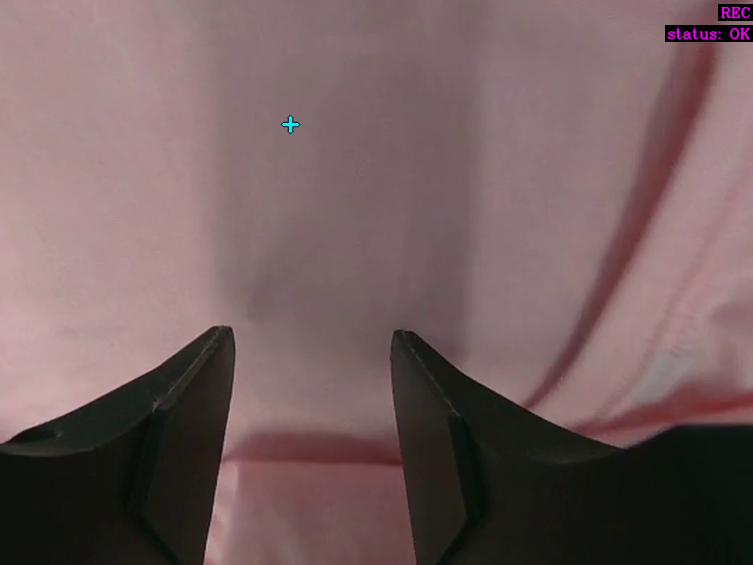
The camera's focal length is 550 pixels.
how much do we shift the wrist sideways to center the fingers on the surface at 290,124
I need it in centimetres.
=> left: 0.5 cm
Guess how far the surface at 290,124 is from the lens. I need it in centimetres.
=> approx. 13.8 cm
